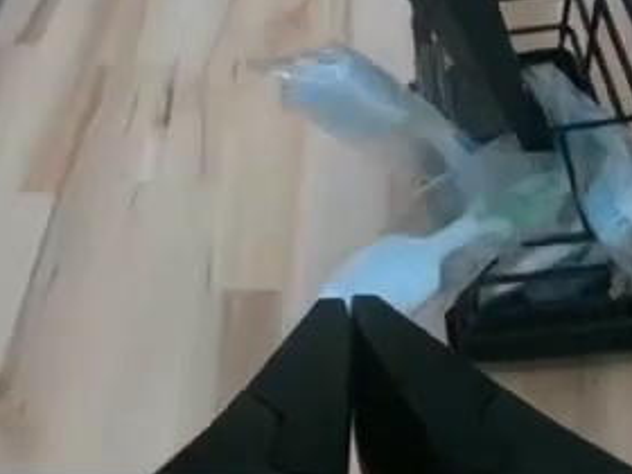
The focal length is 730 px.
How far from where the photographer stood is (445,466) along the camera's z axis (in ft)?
0.212

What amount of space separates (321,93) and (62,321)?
0.757ft

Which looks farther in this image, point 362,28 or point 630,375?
point 362,28

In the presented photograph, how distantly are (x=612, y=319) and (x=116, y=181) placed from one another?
247 mm

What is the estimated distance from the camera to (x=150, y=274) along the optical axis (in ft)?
1.144

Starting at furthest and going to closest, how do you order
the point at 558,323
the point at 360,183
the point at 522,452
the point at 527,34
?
the point at 527,34 > the point at 360,183 > the point at 558,323 > the point at 522,452

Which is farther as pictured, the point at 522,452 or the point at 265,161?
the point at 265,161

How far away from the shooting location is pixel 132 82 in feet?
1.374

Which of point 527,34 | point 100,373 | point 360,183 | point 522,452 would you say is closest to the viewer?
point 522,452

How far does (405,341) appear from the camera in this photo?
0.293 feet

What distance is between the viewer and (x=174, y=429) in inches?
12.13

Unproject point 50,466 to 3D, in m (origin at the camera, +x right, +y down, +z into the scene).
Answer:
(-0.112, 0.096, 0.308)

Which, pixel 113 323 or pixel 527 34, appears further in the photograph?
pixel 527 34

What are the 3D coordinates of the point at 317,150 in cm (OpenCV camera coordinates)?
(0.0, -4.5, 37.2)

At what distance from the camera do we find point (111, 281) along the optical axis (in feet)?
1.151

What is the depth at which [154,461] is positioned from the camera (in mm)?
303

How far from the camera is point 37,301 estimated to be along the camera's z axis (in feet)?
1.152

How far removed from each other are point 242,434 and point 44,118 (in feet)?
1.284

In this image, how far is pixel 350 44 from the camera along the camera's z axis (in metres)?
0.406

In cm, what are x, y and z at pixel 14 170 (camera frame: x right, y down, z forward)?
(-16.8, -3.7, 39.8)

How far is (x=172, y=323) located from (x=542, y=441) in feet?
0.925

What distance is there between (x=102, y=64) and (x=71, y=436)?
0.225 meters

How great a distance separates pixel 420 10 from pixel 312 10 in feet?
0.879
